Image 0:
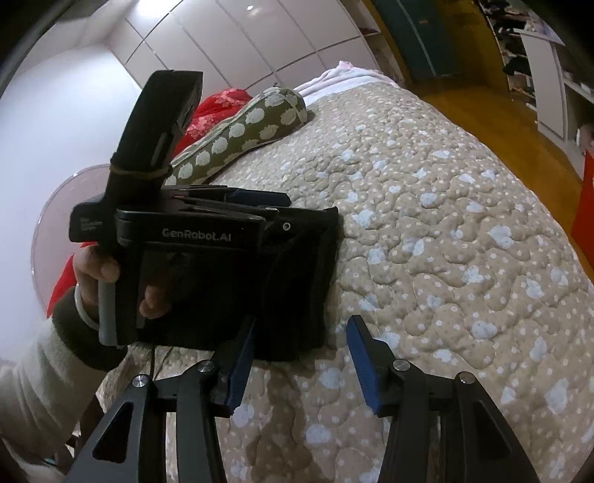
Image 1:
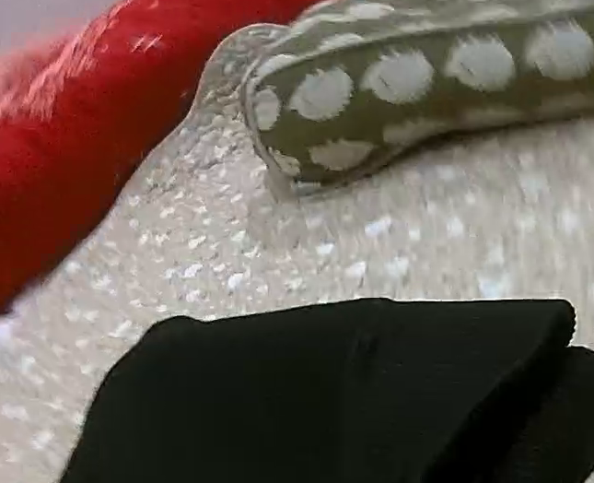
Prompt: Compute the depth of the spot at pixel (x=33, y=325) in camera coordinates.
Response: Roughly 0.446 m from the viewpoint.

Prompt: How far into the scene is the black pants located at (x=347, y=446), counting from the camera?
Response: It's roughly 0.124 m from the lens.

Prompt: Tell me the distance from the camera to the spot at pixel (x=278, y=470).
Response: 0.139 m.

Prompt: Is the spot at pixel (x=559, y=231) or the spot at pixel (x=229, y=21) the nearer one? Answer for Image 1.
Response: The spot at pixel (x=559, y=231) is closer.

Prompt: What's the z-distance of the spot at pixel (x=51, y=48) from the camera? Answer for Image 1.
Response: That's 1.054 m.

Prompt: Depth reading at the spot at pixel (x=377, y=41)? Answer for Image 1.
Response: It's 0.346 m away.

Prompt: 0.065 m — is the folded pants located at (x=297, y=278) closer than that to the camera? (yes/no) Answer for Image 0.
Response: no

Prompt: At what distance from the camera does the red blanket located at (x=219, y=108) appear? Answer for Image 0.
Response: That's 1.018 m.

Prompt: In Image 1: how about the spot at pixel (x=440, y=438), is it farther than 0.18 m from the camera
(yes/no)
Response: no

